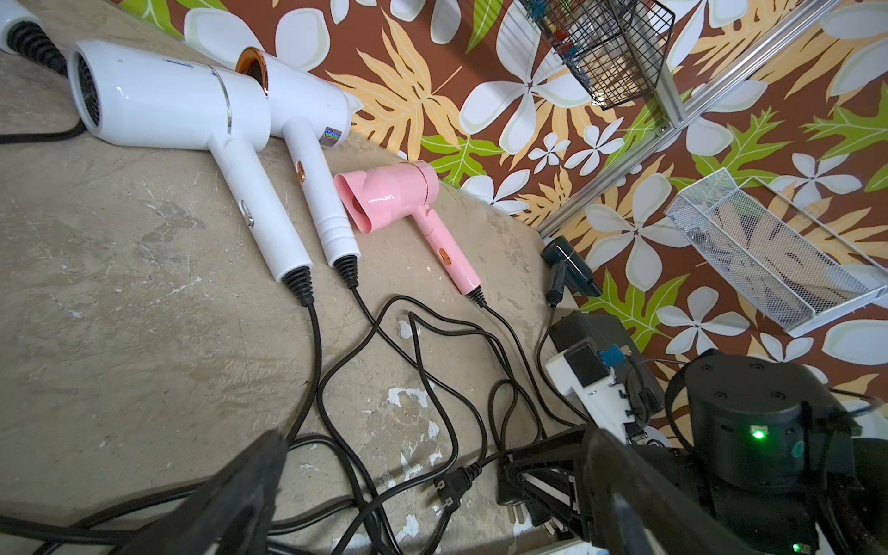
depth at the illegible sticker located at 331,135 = 38.6 cm
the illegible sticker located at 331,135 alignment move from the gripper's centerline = 13.6 cm left, 5.6 cm up
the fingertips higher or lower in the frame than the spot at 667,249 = lower
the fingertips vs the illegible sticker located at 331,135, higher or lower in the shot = lower
